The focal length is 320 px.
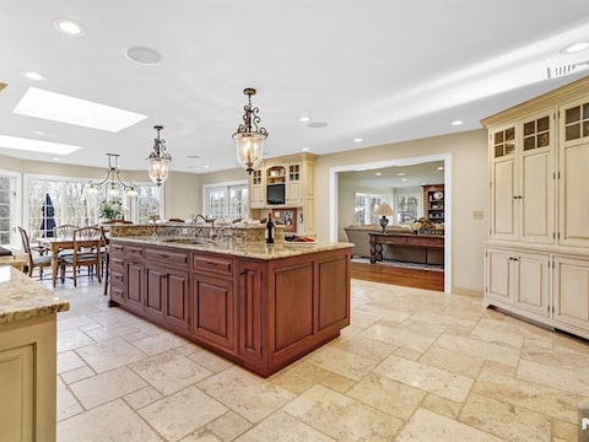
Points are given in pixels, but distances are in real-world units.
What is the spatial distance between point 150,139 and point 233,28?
3.41 m

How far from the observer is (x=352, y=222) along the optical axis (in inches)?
418

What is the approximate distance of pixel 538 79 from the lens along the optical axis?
3.20 meters

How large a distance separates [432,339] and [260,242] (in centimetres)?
189

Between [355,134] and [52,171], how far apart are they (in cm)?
670

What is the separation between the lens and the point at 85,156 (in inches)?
242

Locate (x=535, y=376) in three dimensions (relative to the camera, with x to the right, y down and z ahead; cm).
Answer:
(175, 114, 251)

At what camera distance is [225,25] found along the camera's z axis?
2066mm

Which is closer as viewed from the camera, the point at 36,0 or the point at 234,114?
the point at 36,0

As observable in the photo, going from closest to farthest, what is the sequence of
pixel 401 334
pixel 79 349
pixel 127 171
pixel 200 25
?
1. pixel 200 25
2. pixel 79 349
3. pixel 401 334
4. pixel 127 171

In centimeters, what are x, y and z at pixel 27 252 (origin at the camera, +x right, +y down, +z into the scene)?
(-434, 51, 470)

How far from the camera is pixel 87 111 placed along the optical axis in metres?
3.82

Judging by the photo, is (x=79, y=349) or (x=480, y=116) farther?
(x=480, y=116)

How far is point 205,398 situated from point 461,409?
1.59 meters

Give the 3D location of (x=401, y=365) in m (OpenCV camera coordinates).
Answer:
(0.83, 1.14, 2.60)

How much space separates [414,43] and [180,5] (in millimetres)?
1667

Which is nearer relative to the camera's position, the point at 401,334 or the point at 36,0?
the point at 36,0

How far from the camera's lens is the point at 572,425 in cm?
195

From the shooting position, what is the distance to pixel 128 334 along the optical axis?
297 centimetres

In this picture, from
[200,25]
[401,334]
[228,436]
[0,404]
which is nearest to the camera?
[0,404]

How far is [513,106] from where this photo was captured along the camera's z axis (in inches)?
153

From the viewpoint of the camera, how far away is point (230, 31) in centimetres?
213

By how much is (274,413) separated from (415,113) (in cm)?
364
